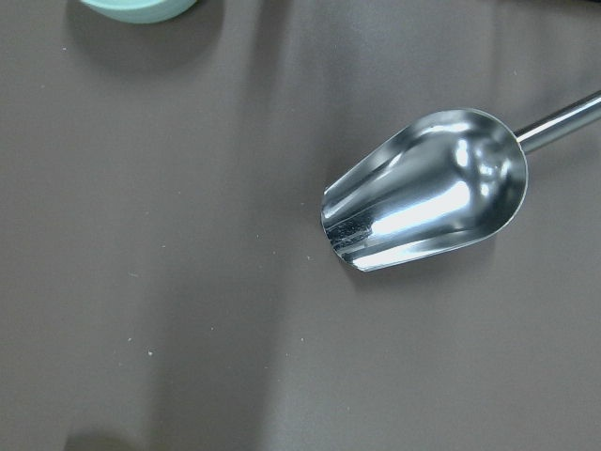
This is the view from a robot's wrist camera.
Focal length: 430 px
What's the depth of the scoop @ 427,193 in this frame? [cm]
=> around 32.6 centimeters
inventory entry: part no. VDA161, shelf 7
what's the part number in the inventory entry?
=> the part number is VDA161.
i need the depth for the point at 296,308
[cm]
=> around 34.3 centimeters
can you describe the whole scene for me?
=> a shiny metal scoop with a rod-like handle rests on a dull grey-brown surface, its handle running off the right side. part of a pale mint-green rounded object shows at the top left, and there's a dark strip along the top right edge. the rest of the surface is mostly bare, with a few small specks and soft shadows.
How far does the camera sit from the point at 453,304? [cm]
=> around 34.1 centimeters
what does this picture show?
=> a shiny metal scoop lying on a plain grey-brown surface, with part of a pale green object at the top edge.
